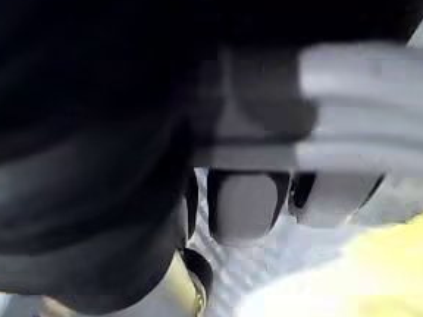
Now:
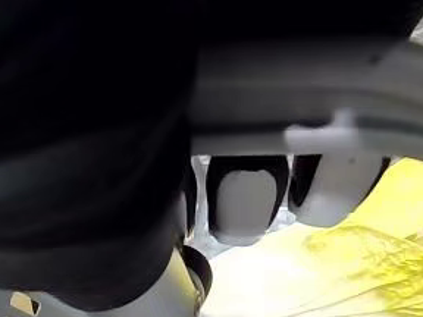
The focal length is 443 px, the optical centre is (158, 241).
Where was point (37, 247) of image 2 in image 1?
on the gripper
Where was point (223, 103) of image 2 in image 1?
on the gripper
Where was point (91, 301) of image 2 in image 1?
on the gripper
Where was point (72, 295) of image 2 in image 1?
on the gripper
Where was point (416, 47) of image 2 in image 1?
on the gripper
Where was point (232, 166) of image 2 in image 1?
on the gripper
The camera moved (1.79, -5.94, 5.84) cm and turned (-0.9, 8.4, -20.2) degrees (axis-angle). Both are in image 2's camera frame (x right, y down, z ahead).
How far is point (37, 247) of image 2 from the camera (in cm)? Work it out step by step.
Same point in image 1: it moves with the camera, so can't triangulate
Depth by eye ≈ 6.5 cm
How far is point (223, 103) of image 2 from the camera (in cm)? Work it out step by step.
Same point in image 1: it moves with the camera, so can't triangulate
Depth by eye ≈ 6.7 cm
